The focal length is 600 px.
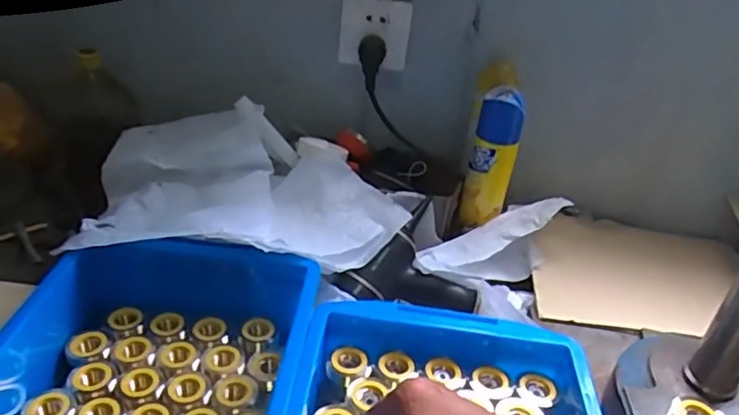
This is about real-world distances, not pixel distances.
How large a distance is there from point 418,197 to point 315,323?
0.252m

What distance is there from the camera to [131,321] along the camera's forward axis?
601mm

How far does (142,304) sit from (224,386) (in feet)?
0.539

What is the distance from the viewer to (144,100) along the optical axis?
825mm

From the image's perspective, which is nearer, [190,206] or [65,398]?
[65,398]

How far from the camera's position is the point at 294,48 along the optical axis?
0.785 m

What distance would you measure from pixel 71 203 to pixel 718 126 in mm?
823

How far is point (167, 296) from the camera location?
2.143ft

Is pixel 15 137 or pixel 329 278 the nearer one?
pixel 329 278

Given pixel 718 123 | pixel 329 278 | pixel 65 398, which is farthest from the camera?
pixel 718 123

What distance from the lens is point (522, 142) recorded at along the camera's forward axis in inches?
32.38

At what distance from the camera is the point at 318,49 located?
0.776 m

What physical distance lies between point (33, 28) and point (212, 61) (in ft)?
0.737

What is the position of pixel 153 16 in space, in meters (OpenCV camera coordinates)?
(-0.283, -0.249, 0.782)

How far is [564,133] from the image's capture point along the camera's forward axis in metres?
0.814

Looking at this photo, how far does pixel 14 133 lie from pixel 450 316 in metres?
0.607

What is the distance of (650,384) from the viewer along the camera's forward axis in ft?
1.823

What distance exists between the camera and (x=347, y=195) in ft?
2.316

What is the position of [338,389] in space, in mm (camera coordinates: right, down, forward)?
(-28, 161, 529)

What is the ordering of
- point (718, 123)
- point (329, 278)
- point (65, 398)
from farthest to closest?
1. point (718, 123)
2. point (329, 278)
3. point (65, 398)

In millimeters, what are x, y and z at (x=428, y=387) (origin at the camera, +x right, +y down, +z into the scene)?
(38, 117, 389)

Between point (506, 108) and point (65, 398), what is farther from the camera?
point (506, 108)

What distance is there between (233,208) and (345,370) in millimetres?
236
